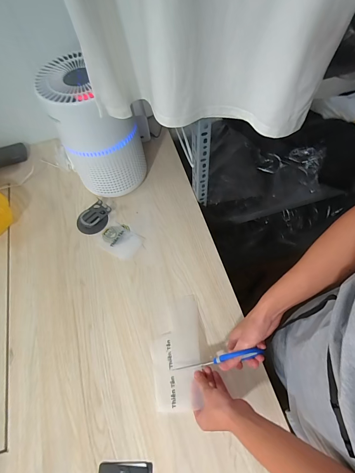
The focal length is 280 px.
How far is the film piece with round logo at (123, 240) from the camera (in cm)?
74.1
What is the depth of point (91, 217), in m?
0.760
